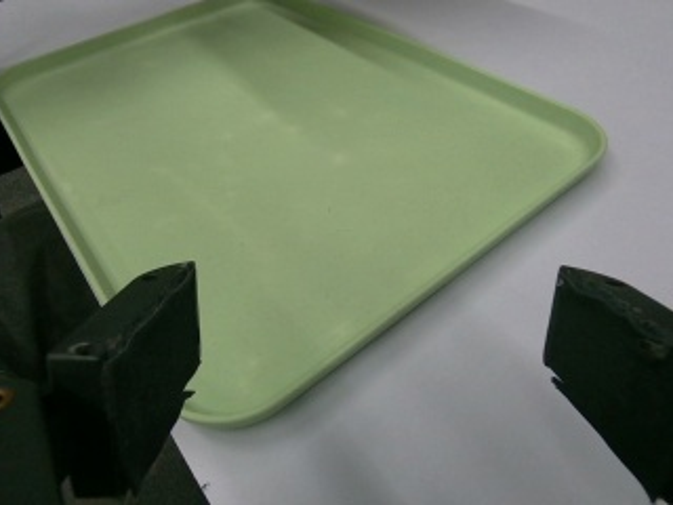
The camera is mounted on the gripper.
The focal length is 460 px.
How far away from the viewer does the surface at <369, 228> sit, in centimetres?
~23.0 centimetres
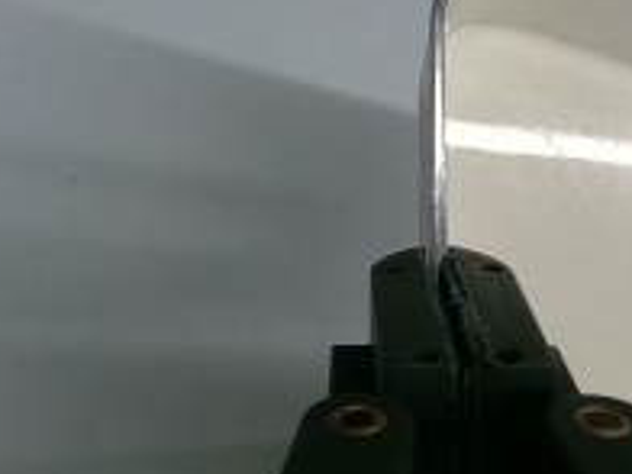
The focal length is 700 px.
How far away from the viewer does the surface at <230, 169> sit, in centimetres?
~23.4 centimetres
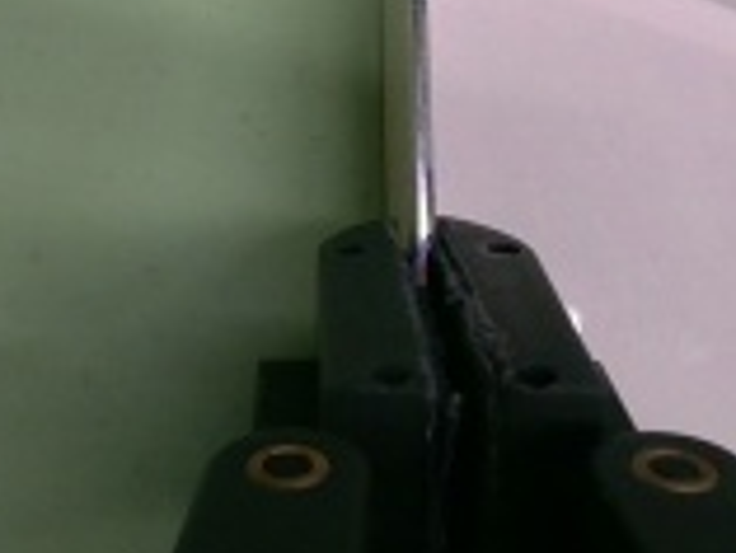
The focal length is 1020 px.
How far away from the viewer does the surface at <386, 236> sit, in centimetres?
~10.1 centimetres
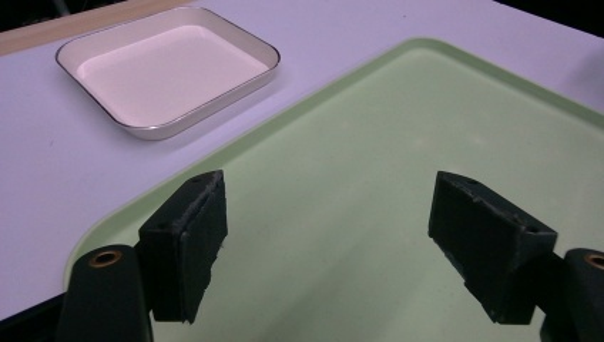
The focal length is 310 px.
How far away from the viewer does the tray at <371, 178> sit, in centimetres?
~22.3 centimetres
